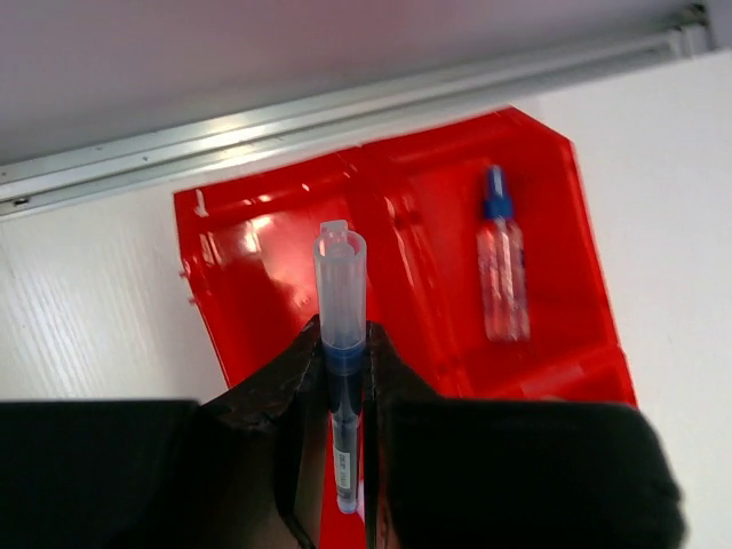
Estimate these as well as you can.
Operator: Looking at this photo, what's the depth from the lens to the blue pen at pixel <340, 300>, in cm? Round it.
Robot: About 11 cm.
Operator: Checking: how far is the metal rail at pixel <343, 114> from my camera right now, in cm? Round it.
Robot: About 33 cm.
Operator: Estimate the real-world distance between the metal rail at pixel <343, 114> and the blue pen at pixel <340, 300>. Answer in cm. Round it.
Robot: About 26 cm.
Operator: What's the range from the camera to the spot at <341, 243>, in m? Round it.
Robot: About 0.10 m.
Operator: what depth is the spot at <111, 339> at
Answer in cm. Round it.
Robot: About 29 cm.
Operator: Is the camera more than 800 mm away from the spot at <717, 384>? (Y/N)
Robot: N.
